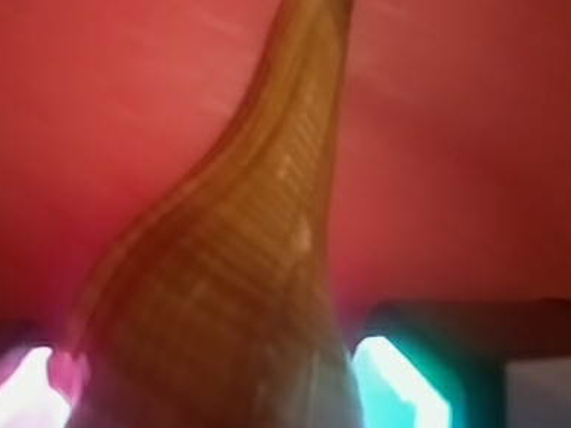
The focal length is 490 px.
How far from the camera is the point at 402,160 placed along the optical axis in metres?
0.076

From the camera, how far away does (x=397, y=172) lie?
0.075m

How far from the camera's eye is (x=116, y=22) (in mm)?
64

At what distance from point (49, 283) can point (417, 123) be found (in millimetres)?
59

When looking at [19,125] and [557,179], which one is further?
[557,179]

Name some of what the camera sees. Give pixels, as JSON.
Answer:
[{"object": "shell", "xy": [228, 326]}]

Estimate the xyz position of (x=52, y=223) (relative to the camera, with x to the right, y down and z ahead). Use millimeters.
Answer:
(-32, 2, 64)

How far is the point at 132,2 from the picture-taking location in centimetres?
6.4

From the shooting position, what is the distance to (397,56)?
0.242 ft

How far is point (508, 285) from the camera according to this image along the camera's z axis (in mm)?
82

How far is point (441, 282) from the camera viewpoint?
0.258ft

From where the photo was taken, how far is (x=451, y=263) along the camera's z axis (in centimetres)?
7.9

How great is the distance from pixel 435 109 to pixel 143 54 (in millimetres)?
44

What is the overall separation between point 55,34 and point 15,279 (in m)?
0.035

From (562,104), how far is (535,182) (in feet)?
0.044

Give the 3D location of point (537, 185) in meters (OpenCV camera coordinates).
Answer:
(0.039, -0.004, 0.081)
